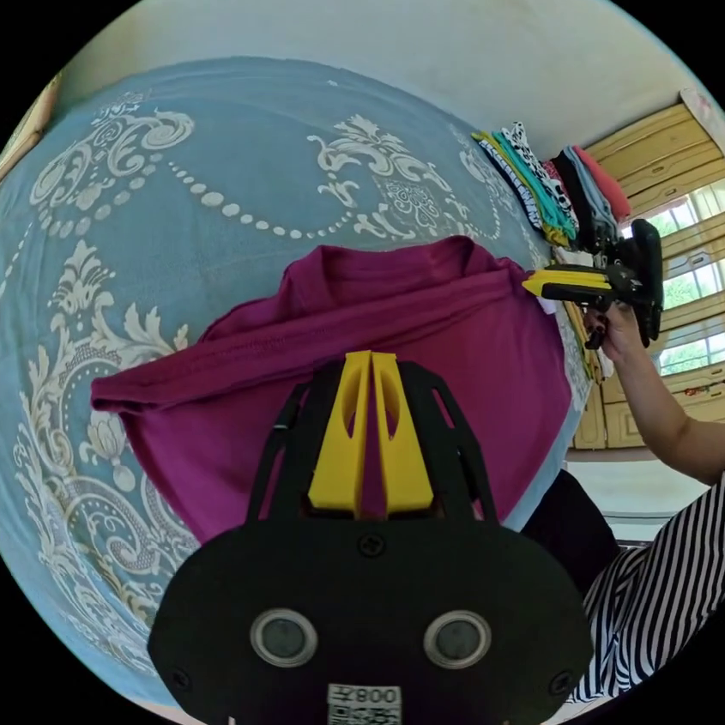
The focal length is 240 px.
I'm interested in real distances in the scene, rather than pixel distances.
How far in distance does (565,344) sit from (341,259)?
52.4cm

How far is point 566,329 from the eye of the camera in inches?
17.29

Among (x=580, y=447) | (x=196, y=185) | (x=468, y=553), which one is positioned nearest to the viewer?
(x=468, y=553)

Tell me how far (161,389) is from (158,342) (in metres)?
0.038

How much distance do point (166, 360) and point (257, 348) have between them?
0.058m

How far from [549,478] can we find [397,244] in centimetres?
41.9

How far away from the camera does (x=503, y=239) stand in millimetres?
364

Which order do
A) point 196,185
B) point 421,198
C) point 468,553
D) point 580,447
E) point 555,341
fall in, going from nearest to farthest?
point 468,553
point 196,185
point 421,198
point 555,341
point 580,447

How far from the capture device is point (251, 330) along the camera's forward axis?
0.144 meters

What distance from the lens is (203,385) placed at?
4.88 inches

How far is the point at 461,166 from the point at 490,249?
8.68 inches

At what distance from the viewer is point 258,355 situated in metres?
0.145

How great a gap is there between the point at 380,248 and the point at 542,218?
0.568 m

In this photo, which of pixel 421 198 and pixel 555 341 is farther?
pixel 555 341

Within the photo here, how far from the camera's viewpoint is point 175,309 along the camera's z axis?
0.137m

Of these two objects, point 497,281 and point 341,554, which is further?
point 497,281

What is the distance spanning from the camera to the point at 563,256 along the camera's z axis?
454 mm

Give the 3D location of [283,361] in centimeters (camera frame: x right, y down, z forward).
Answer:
(-5.3, -0.1, 15.8)

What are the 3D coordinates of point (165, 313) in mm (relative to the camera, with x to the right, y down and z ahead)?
(-138, -34, 133)

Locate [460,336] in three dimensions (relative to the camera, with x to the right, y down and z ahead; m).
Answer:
(0.102, -0.027, 0.239)

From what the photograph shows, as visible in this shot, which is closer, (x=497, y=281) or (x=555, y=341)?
(x=497, y=281)

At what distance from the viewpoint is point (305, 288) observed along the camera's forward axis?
0.158 meters

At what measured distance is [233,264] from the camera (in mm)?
160
